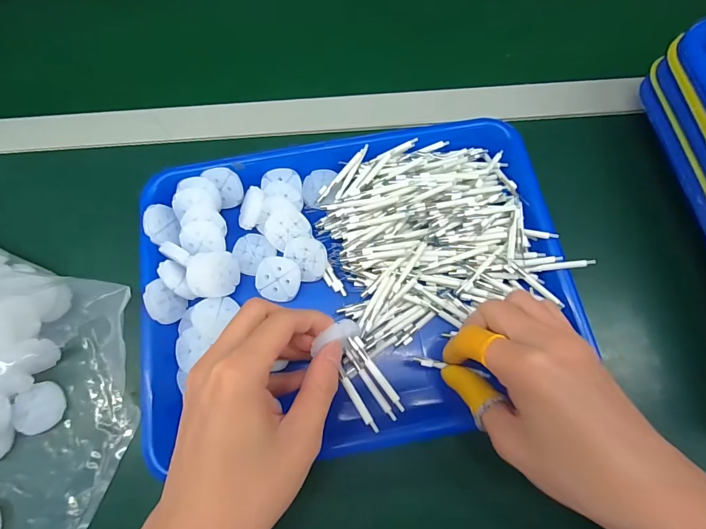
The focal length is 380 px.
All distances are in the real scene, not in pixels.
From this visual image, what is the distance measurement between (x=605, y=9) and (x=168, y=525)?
80.7cm

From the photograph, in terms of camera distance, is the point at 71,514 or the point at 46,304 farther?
the point at 46,304

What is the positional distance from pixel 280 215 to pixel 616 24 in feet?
2.045

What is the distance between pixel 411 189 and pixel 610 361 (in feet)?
0.688

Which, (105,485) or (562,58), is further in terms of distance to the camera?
(562,58)

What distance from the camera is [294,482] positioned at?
203mm

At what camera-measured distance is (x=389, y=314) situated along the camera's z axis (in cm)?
30.2

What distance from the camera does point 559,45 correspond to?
647 millimetres

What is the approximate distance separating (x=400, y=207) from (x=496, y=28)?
595 millimetres

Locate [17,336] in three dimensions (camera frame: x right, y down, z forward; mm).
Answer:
(-253, 54, 289)

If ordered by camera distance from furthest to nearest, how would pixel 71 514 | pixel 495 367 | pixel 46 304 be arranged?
pixel 46 304, pixel 71 514, pixel 495 367

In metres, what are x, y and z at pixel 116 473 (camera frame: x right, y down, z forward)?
(-0.177, 0.156, 0.287)

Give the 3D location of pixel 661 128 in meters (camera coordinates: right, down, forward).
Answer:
(0.264, -0.117, 0.330)

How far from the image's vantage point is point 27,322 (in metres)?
0.293

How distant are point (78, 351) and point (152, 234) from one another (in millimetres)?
114

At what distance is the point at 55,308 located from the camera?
30.8 centimetres

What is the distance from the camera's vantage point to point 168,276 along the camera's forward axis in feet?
0.964

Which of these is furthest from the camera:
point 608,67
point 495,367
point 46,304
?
point 608,67

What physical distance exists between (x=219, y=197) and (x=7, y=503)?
0.272 metres

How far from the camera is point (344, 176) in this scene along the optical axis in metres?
0.326

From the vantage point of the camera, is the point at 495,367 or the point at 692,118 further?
the point at 692,118

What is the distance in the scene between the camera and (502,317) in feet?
0.801

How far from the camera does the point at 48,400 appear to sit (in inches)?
11.72
